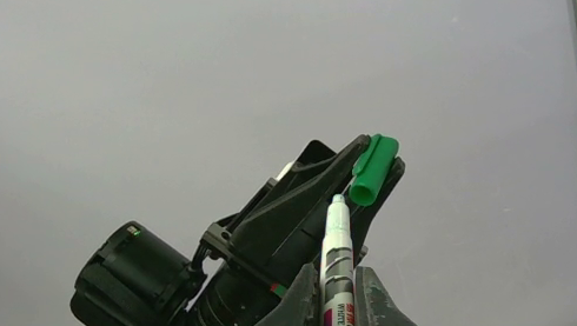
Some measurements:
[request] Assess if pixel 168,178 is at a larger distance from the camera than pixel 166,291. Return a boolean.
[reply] True
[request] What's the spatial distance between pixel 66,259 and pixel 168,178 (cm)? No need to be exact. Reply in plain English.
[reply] About 16 cm, straight-line.
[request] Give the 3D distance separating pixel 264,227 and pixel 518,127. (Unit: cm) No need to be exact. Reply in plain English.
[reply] approx 66 cm
